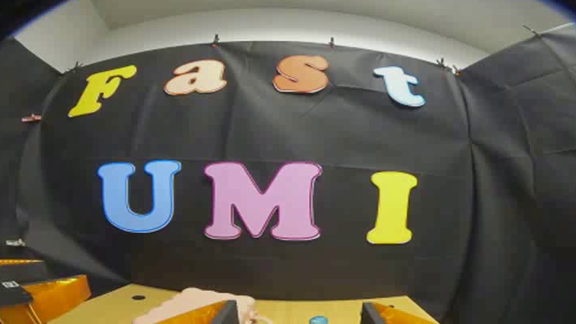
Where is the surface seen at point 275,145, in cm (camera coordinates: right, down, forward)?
(-3.9, -5.8, 76.0)

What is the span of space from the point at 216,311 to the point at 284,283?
26.93 inches

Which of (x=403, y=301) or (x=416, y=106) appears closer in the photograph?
(x=403, y=301)

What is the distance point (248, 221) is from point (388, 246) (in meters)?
0.473

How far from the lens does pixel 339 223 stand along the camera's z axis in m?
0.723

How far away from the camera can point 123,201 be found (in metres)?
0.736

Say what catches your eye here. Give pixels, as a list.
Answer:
- suitcase (211, 300)

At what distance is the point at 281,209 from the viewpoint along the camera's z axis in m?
0.726

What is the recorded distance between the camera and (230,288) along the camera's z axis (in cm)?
69.3

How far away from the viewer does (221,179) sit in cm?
73.7

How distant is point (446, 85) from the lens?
32.75 inches

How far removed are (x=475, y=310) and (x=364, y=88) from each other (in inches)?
40.94

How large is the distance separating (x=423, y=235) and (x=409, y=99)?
57.5cm

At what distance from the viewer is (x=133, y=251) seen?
2.310 feet

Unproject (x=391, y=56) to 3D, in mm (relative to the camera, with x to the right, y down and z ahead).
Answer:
(407, -542, 846)

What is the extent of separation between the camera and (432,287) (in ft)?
2.248
